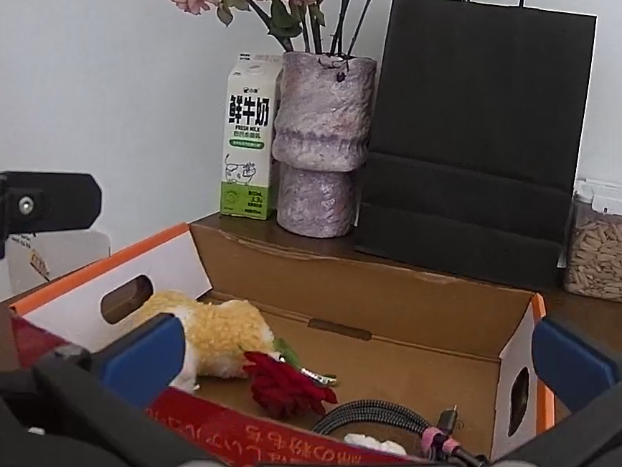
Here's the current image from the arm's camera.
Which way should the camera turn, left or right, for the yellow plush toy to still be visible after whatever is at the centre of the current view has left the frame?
left
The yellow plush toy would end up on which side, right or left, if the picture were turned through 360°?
left
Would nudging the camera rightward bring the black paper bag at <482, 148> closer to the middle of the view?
yes
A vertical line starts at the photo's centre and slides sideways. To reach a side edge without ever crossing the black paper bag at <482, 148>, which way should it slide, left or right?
left
